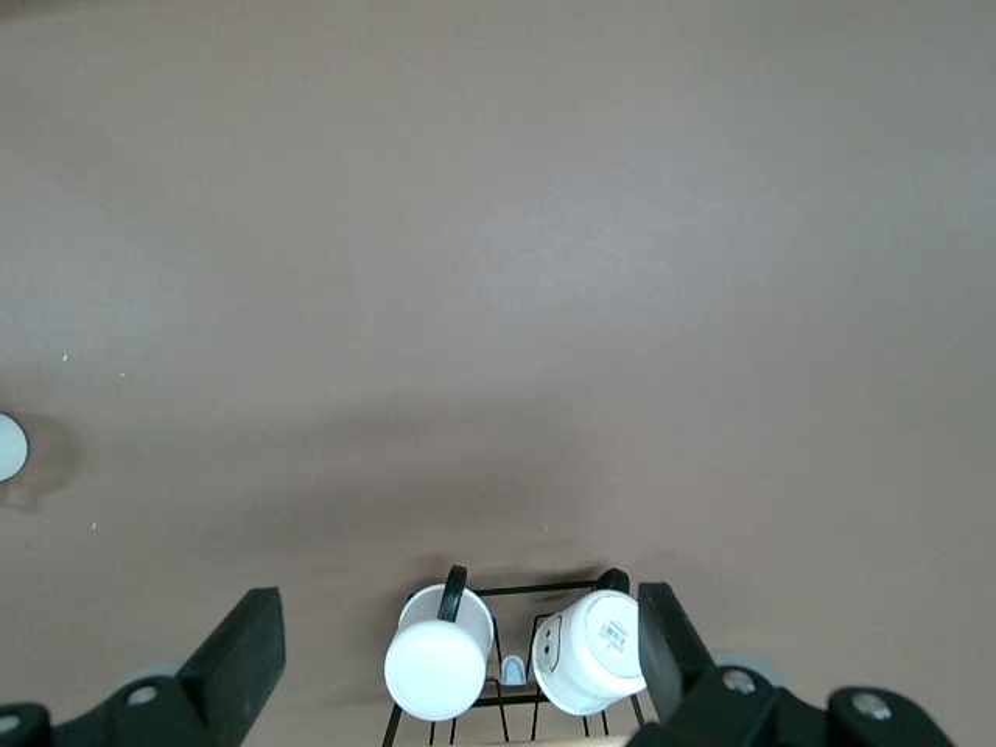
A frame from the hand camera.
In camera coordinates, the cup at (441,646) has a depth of 51 centimeters.
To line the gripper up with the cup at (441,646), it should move 4 centimeters to the left and 21 centimeters down.
